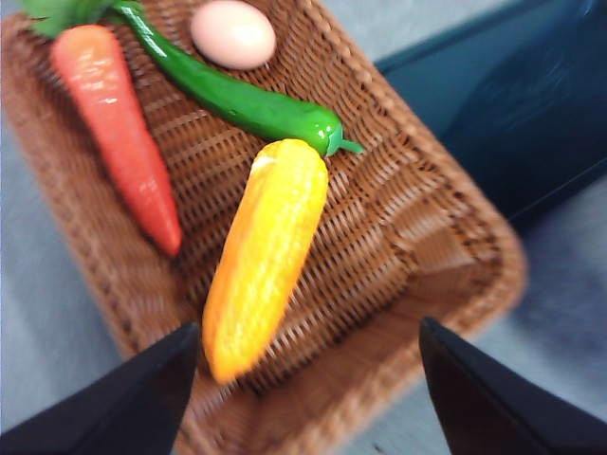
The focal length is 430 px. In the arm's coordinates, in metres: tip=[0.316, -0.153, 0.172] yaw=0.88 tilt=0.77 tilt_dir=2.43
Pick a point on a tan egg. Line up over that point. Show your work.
Tan egg: at (232, 34)
Where the gripper would land: (309, 372)
Error right in the picture ≈ -0.050 m
Error up in the picture ≈ 0.213 m
Picture right, in the arm's axes = (cos(yaw), sin(yaw)) = (cos(0.88), sin(0.88)) = (0.637, 0.771)
Picture up, in the arm's axes = (-sin(yaw), cos(yaw)) = (-0.771, 0.637)
Move = error right × picture right + error up × picture up = -0.050 × (0.637, 0.771) + 0.213 × (-0.771, 0.637) = (-0.196, 0.097) m
Target = tip + move = (0.316, -0.153) + (-0.196, 0.097) = (0.120, -0.056) m
Length of the move = √((-0.196)² + 0.097²) = 0.219 m
Already lined up (within 0.02 m)? 0.219 ≥ 0.02, so no
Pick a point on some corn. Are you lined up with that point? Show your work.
Corn: at (262, 248)
Where the gripper would land: (309, 372)
Error right in the picture ≈ -0.025 m
Error up in the picture ≈ 0.061 m
Picture right, in the arm's axes = (cos(yaw), sin(yaw)) = (cos(0.88), sin(0.88)) = (0.637, 0.771)
Picture up, in the arm's axes = (-sin(yaw), cos(yaw)) = (-0.771, 0.637)
Move = error right × picture right + error up × picture up = -0.025 × (0.637, 0.771) + 0.061 × (-0.771, 0.637) = (-0.063, 0.020) m
Target = tip + move = (0.316, -0.153) + (-0.063, 0.020) = (0.253, -0.133) m
Length of the move = √((-0.063)² + 0.020²) = 0.066 m
Lined up (within 0.02 m)? 0.066 ≥ 0.02, so no
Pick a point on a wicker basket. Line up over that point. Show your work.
Wicker basket: at (398, 237)
Where the gripper would land: (309, 372)
Error right in the picture ≈ 0.058 m
Error up in the picture ≈ 0.085 m
Picture right, in the arm's axes = (cos(yaw), sin(yaw)) = (cos(0.88), sin(0.88)) = (0.637, 0.771)
Picture up, in the arm's axes = (-sin(yaw), cos(yaw)) = (-0.771, 0.637)
Move = error right × picture right + error up × picture up = 0.058 × (0.637, 0.771) + 0.085 × (-0.771, 0.637) = (-0.029, 0.099) m
Target = tip + move = (0.316, -0.153) + (-0.029, 0.099) = (0.287, -0.054) m
Length of the move = √((-0.029)² + 0.099²) = 0.103 m
Already lined up (within 0.02 m)? 0.103 ≥ 0.02, so no
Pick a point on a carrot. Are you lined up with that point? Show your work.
Carrot: at (118, 134)
Where the gripper would land: (309, 372)
Error right in the picture ≈ -0.111 m
Error up in the picture ≈ 0.130 m
Picture right, in the arm's axes = (cos(yaw), sin(yaw)) = (cos(0.88), sin(0.88)) = (0.637, 0.771)
Picture up, in the arm's axes = (-sin(yaw), cos(yaw)) = (-0.771, 0.637)
Move = error right × picture right + error up × picture up = -0.111 × (0.637, 0.771) + 0.130 × (-0.771, 0.637) = (-0.171, -0.003) m
Target = tip + move = (0.316, -0.153) + (-0.171, -0.003) = (0.145, -0.156) m
Length of the move = √((-0.171)² + (-0.003)²) = 0.171 m
Lined up (within 0.02 m)? 0.171 ≥ 0.02, so no
